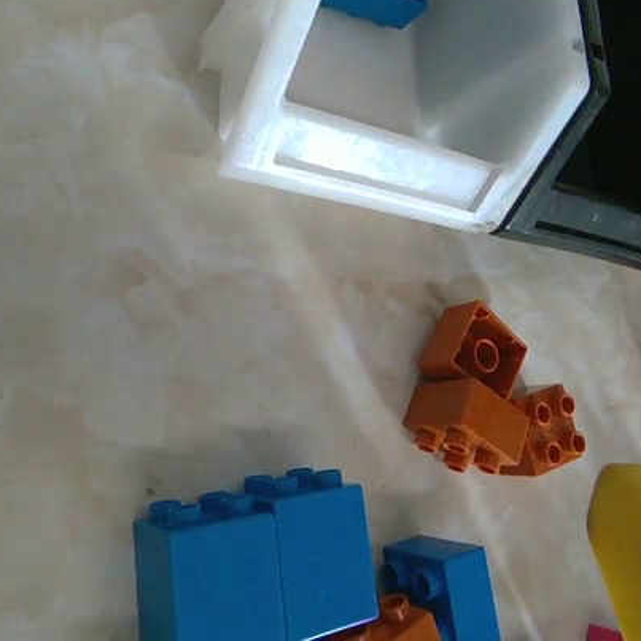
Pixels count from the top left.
### Suppose the orange-brown lego at <471, 342> and the blue brick at <207, 557> swapped positions. From the camera's view, which side of the orange-brown lego at <471, 342> would the blue brick at <207, 557> sit on, left or right?
Options: right | left
right

### Would pulling the orange-brown lego at <471, 342> toward the blue brick at <207, 557> mean dragging it to the left in the image?
Options: yes | no
yes

### If someone said the orange-brown lego at <471, 342> is farther from the camera than the blue brick at <207, 557>, would they be right or wrong?
Options: right | wrong
right

### If depth is the z coordinate along the optical axis, pointing away from the lens, is the depth of the blue brick at <207, 557> lower than that of the orange-brown lego at <471, 342>?
Options: no | yes
yes

